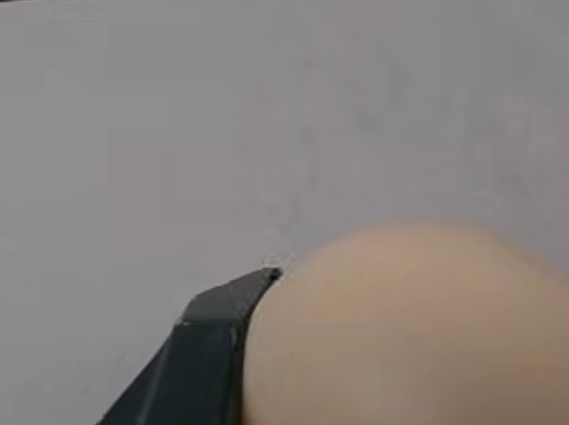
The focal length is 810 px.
Of the two, the spot at pixel [232, 80] and the spot at pixel [389, 256], which one is farther back? -> the spot at pixel [232, 80]
Of the two, the spot at pixel [326, 311] and the spot at pixel [256, 170], which one is farther back? -> the spot at pixel [256, 170]
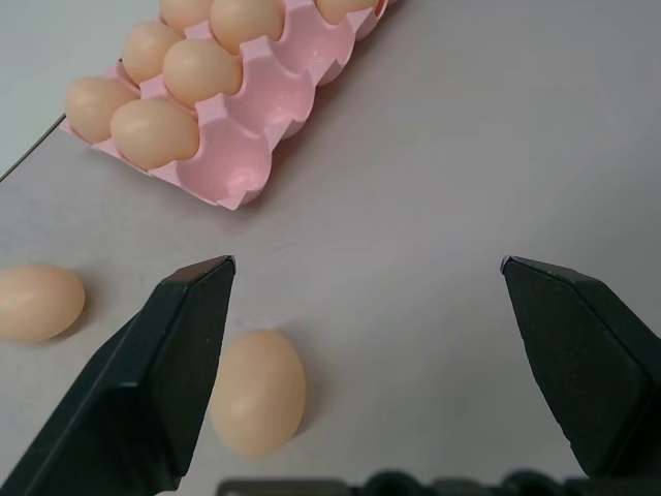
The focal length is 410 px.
Of the two, the spot at pixel [77, 128] and the spot at pixel [201, 401], which one is farther back? -> the spot at pixel [77, 128]
Of the two, the spot at pixel [148, 195] and the spot at pixel [650, 333], which one is farther back? -> the spot at pixel [148, 195]
